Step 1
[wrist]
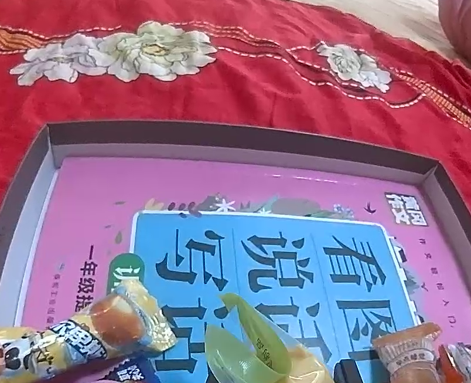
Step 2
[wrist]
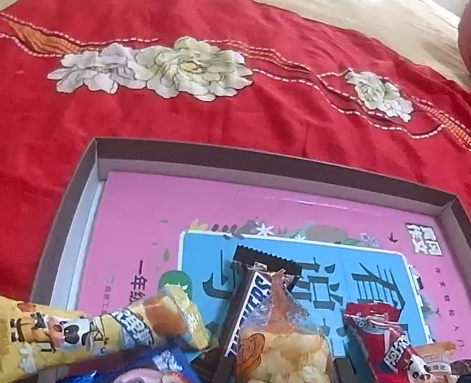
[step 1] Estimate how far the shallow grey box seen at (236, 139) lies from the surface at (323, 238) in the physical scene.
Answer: Roughly 3.5 inches in a straight line.
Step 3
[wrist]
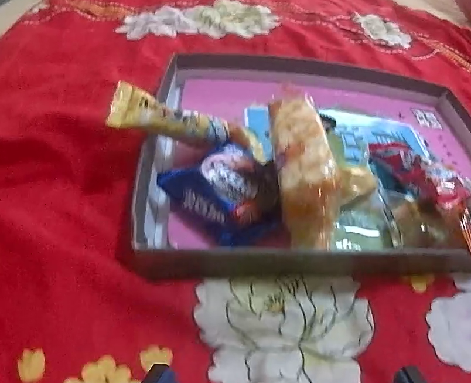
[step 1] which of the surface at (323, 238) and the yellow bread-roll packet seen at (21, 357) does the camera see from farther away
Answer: I think the surface at (323, 238).
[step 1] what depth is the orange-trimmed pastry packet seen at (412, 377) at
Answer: It's 5.5 inches away.
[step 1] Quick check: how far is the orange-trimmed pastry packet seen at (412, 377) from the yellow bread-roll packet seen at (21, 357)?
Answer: Estimated: 6.9 inches.
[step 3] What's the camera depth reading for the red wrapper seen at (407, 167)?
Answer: Close to 9.7 inches.
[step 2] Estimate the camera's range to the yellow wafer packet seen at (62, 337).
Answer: Around 5.3 inches.
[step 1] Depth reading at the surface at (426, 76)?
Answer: Roughly 16.7 inches from the viewpoint.
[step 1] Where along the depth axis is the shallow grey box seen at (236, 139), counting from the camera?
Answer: It's roughly 9.7 inches from the lens.
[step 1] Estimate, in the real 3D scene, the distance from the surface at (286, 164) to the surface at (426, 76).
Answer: I get 11.9 inches.
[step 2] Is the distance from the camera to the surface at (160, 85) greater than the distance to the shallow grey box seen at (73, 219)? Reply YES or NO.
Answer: YES
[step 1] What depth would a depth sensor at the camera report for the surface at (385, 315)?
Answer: 7.5 inches.
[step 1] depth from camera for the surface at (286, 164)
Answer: The depth is 10.3 inches.
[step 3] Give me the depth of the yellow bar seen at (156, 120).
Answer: Estimated at 9.2 inches.
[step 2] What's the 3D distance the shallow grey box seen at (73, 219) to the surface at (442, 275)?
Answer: Best guess: 10.7 inches.
